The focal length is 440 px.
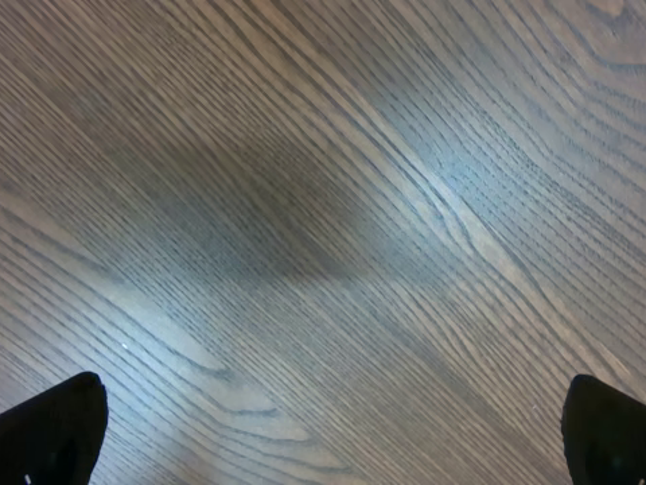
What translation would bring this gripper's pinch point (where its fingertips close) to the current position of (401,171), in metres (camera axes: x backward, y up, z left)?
(-0.137, 0.072, -0.042)

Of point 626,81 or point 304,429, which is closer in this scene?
point 626,81

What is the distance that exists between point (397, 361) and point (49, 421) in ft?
0.688

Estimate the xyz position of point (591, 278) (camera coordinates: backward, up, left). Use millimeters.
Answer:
(-248, -21, -155)

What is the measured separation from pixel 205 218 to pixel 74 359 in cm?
11.6

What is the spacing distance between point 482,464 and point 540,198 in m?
0.171

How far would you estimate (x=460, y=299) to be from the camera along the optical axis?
24.9 centimetres

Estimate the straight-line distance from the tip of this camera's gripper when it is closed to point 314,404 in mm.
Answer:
181

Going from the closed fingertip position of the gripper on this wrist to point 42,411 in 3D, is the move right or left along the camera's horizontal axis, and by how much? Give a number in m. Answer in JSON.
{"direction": "left", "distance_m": 0.048}

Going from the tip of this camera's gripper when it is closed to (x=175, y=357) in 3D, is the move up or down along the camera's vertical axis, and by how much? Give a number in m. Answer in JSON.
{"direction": "down", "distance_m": 0.033}

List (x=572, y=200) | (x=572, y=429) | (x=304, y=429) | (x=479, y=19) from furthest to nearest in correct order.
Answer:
(x=304, y=429) → (x=572, y=200) → (x=479, y=19) → (x=572, y=429)

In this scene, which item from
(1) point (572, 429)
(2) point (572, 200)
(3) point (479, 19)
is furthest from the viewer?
(2) point (572, 200)

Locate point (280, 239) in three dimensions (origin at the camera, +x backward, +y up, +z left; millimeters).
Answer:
(-239, 2, 23)

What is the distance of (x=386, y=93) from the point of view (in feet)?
0.732

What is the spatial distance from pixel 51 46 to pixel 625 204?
0.312 meters

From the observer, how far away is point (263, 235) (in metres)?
0.239

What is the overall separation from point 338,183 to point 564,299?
5.82 inches

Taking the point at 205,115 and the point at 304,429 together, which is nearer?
the point at 205,115

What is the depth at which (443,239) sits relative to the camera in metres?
0.241

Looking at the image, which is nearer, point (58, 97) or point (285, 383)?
point (58, 97)

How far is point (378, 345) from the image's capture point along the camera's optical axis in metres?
0.255

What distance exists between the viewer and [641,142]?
0.756 feet

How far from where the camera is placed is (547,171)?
0.766 feet

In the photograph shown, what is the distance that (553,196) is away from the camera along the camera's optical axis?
237 millimetres

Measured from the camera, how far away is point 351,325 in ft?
0.827

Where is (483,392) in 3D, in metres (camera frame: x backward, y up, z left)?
(-0.263, -0.091, -0.098)

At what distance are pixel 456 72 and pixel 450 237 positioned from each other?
0.087 metres
